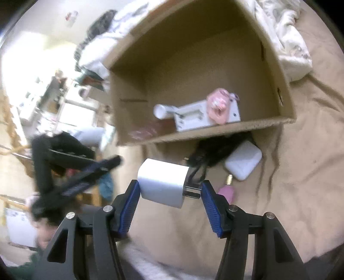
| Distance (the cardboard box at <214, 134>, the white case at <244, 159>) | 74 millimetres |
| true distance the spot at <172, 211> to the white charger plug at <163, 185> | 159 millimetres |
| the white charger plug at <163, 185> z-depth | 103 millimetres |
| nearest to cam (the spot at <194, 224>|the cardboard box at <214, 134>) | the cardboard box at <214, 134> |
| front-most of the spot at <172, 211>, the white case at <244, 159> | the white case at <244, 159> |
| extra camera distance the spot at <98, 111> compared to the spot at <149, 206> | 2166 millimetres |
